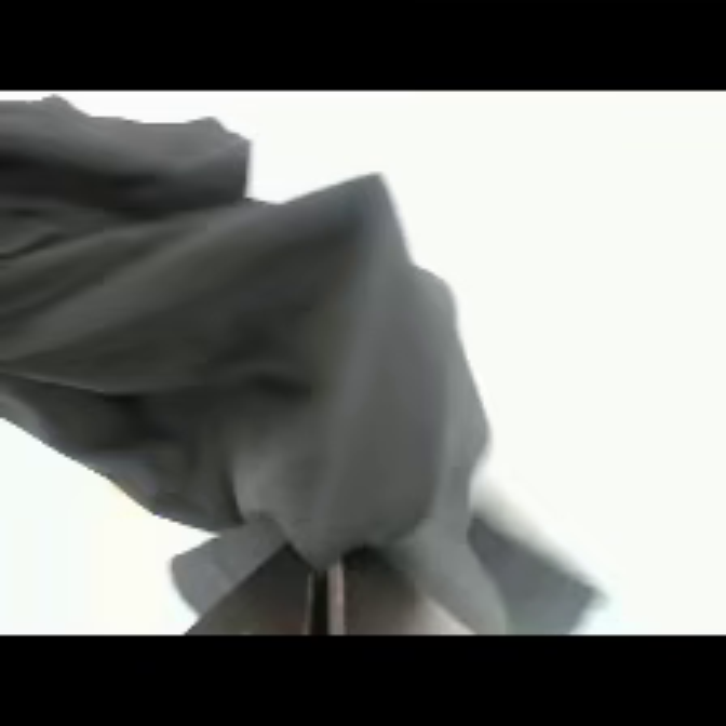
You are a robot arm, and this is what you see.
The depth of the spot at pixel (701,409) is 40.0 centimetres.
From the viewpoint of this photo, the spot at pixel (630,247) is 42.5 centimetres away.
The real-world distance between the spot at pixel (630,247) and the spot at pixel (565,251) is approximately 3.6 centimetres.
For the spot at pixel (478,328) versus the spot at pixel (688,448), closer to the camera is the spot at pixel (688,448).
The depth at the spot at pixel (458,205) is 47.8 centimetres.
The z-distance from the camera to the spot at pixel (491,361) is 45.7 centimetres.
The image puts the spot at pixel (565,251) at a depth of 44.4 centimetres.
